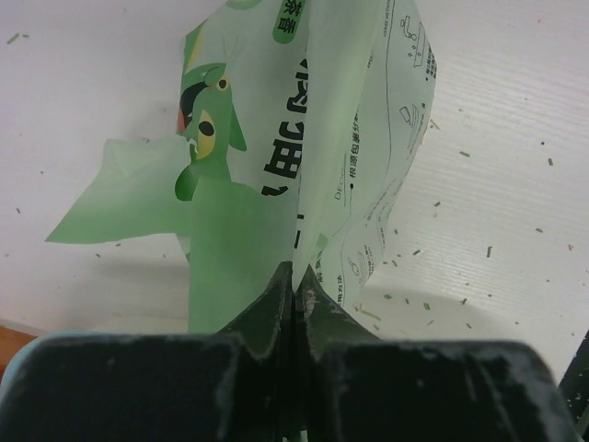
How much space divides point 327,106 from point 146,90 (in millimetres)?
252

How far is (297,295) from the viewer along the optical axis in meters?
0.104

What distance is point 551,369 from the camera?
0.309 meters

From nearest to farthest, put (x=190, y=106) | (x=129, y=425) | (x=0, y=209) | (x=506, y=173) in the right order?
1. (x=129, y=425)
2. (x=190, y=106)
3. (x=506, y=173)
4. (x=0, y=209)

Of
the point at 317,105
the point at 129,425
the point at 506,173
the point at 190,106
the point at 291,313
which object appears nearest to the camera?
the point at 129,425

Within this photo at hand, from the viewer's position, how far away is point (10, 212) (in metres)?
0.366

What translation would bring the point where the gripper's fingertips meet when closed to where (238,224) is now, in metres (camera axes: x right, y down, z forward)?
(-0.027, -0.017, 0.022)

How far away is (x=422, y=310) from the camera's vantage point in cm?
31.6

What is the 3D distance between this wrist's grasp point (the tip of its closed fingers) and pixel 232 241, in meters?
0.038

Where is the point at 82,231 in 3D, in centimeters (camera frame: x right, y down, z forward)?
(-21.6, 1.1, 35.3)

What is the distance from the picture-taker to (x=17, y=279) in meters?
0.383

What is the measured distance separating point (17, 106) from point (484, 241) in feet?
1.452

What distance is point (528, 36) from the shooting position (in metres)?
0.259

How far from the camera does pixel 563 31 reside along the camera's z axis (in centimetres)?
25.5

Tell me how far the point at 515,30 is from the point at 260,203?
237 millimetres

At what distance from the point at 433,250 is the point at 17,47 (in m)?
0.415

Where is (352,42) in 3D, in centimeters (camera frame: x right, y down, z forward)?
(1.9, -6.3, 12.6)

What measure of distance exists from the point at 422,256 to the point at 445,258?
0.062 feet

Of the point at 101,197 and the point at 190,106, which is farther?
the point at 101,197

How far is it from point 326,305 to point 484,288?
259 mm

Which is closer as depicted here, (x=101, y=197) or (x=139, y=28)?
(x=139, y=28)

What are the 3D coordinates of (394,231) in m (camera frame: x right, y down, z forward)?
(0.080, 0.010, 0.305)

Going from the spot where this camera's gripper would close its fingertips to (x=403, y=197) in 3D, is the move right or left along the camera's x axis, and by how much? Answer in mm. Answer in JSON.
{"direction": "right", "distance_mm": 88}

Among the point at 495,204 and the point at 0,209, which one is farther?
the point at 0,209

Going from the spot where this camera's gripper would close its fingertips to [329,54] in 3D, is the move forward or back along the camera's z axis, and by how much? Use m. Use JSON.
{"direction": "back", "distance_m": 0.023}

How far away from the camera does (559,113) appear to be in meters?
0.266

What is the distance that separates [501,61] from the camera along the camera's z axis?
0.265 m
